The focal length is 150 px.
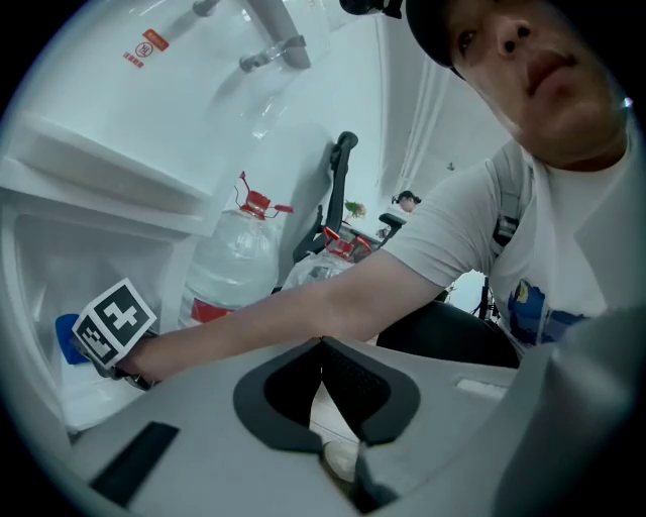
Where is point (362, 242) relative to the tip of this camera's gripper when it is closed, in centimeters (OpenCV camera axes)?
(11.6, -10.3, 35.8)

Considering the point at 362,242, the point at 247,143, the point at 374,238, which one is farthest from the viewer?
the point at 374,238

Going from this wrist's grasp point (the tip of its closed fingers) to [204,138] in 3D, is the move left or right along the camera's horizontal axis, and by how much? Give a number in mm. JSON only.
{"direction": "left", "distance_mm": 159}

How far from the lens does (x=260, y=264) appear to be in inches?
13.58

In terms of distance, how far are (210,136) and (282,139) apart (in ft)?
1.693

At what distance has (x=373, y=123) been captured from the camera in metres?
1.282

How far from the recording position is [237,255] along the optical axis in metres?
0.292

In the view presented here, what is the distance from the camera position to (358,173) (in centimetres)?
153.7

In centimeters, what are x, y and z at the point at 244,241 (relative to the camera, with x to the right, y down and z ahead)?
(-16.8, -3.6, 30.4)

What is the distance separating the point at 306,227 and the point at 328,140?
1.935ft

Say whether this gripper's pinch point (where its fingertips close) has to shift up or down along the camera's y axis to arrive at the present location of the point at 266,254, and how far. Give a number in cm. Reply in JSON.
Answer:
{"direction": "up", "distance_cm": 6.2}

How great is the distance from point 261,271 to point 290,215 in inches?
21.58

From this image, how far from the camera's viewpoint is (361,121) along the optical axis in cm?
105.2

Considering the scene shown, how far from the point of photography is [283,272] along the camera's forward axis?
1.015m

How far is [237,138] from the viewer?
168 millimetres

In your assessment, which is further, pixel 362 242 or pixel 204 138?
pixel 362 242

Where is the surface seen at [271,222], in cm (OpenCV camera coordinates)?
(-13.6, -9.3, 37.7)

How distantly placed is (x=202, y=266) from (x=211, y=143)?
22.5 centimetres

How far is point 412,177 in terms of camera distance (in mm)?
2775

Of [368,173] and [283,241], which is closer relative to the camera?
[283,241]

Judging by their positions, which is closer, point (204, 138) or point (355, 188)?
point (204, 138)

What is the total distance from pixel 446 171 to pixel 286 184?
357.6 cm

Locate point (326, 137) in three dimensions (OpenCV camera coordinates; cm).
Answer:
(1.8, -72.6, 77.4)

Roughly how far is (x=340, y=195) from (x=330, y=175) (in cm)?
46.3

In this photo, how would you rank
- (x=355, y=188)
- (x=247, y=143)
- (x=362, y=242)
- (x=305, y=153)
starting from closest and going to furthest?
(x=247, y=143) < (x=362, y=242) < (x=305, y=153) < (x=355, y=188)

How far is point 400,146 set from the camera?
2.226m

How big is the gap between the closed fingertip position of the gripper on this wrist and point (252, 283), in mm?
287
